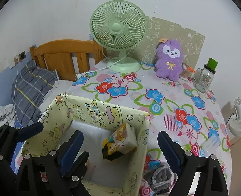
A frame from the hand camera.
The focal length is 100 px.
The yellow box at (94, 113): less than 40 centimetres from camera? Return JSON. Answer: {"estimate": true}
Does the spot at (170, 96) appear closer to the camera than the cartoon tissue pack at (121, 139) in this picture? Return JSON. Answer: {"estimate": false}
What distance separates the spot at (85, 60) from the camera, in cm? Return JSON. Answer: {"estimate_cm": 65.9}
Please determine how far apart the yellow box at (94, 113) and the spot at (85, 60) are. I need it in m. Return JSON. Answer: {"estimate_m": 0.579}
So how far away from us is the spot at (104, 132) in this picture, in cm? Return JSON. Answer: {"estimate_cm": 23.4}
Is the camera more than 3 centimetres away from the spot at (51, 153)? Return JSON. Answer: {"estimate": true}
